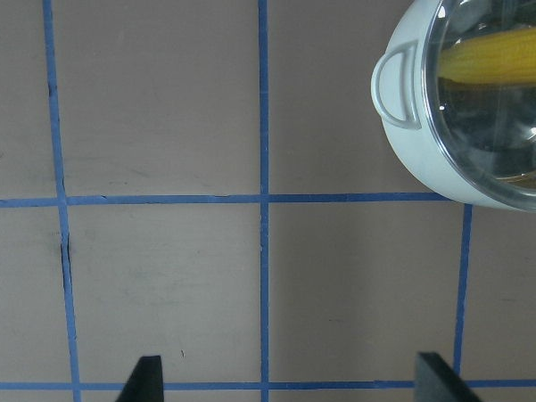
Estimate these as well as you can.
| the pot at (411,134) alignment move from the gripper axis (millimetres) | right: 132, then up: 108 |
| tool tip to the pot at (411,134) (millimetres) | 285 |
